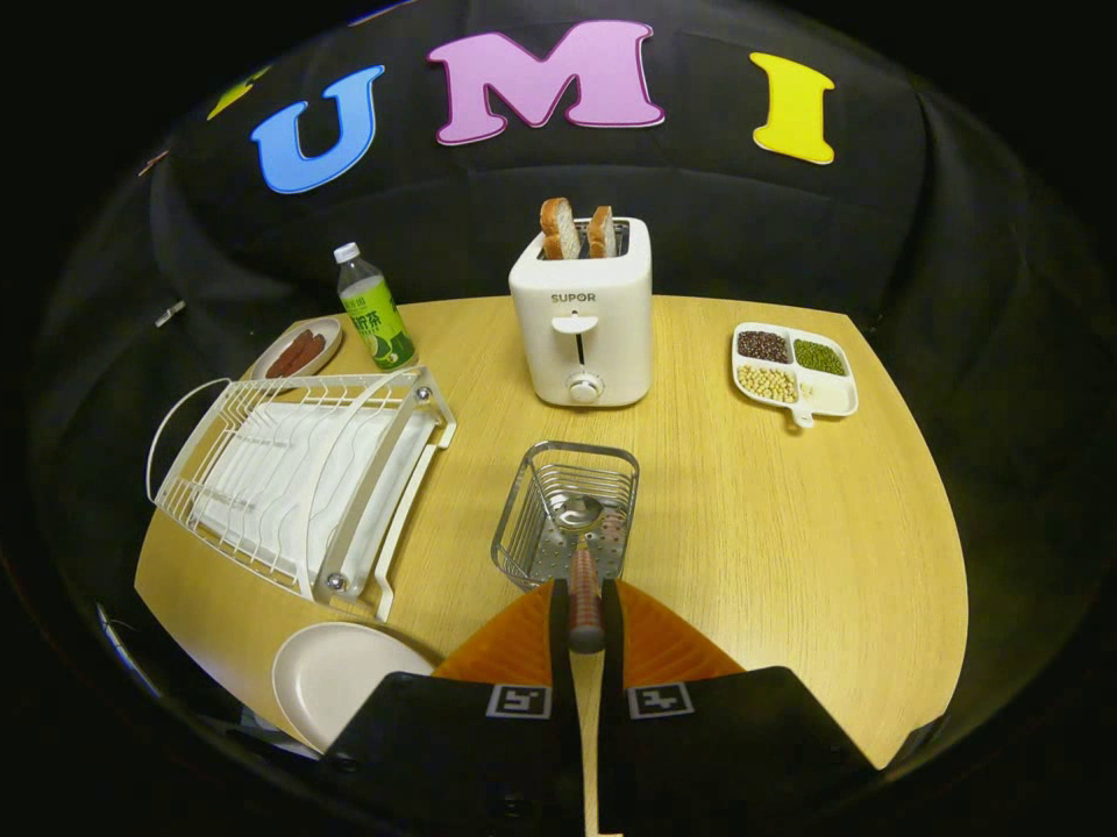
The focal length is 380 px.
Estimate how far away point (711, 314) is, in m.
0.51
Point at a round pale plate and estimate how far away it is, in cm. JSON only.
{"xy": [339, 658], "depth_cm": 21.5}
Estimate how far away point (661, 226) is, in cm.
52.7
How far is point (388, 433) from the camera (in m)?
0.29
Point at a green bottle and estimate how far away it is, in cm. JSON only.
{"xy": [364, 294], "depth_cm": 36.8}
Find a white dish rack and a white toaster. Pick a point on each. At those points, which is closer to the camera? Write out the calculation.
White dish rack: at (292, 480), depth ≈ 33.8 cm
White toaster: at (582, 298), depth ≈ 28.8 cm
Compare the depths: 28.8 < 33.8
Closer: white toaster
